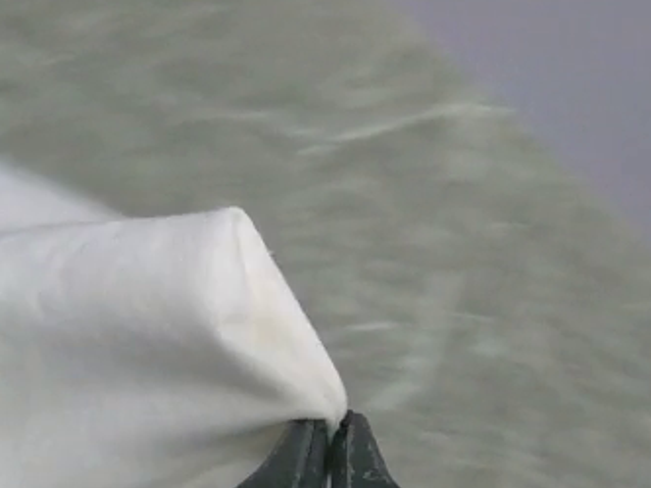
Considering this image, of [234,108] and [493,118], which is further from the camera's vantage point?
[493,118]

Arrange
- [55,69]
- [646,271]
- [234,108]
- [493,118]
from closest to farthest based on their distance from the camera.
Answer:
[55,69] → [234,108] → [493,118] → [646,271]

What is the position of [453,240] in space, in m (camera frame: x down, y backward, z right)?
(-0.002, -0.614, 0.103)

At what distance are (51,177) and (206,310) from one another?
34.9cm

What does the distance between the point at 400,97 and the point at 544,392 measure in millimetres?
269

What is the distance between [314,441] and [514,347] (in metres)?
0.527

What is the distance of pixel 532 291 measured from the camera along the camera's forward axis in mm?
647

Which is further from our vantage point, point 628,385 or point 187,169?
point 628,385

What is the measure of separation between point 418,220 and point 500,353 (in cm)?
12.8

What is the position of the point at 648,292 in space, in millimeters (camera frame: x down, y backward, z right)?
(47, -727, 313)

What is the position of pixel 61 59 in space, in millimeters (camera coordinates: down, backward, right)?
(-110, -488, -159)

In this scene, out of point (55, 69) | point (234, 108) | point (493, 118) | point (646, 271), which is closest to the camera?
point (55, 69)

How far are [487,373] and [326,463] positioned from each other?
19.88 inches

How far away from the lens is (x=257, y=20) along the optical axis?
570mm

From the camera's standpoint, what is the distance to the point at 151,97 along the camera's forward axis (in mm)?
512

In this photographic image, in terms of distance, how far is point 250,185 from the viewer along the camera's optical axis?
53.3 cm

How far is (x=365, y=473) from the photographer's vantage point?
10.4 centimetres

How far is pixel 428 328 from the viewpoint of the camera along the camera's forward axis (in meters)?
0.580

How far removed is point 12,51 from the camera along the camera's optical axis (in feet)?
1.556

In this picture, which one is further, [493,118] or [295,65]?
[493,118]

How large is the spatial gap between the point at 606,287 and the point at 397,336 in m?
0.249

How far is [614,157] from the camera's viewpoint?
0.672 metres

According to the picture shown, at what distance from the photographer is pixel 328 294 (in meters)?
0.542
